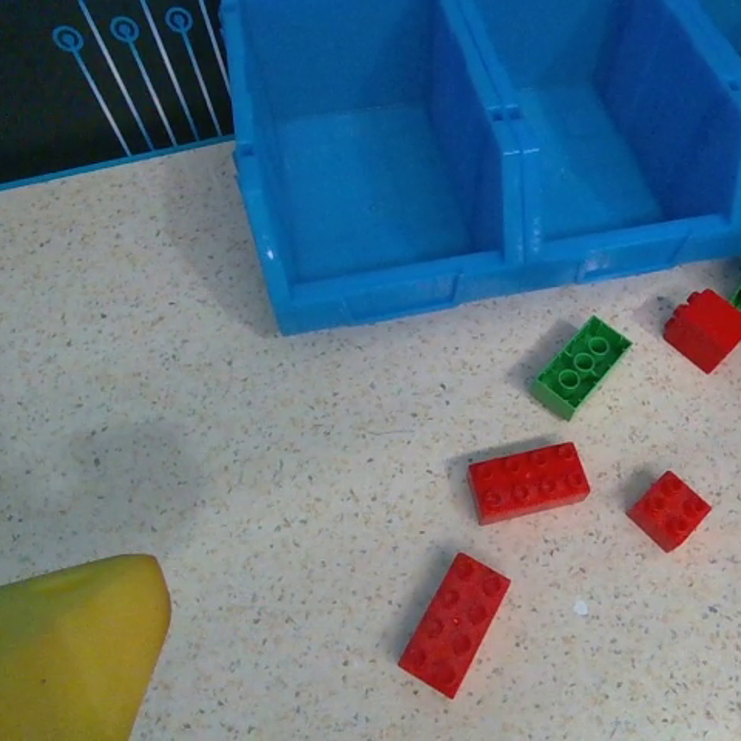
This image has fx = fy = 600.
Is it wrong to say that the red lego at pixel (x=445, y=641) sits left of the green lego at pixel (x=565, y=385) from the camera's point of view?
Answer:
no
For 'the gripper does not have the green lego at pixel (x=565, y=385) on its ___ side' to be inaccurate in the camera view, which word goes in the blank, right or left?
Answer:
right
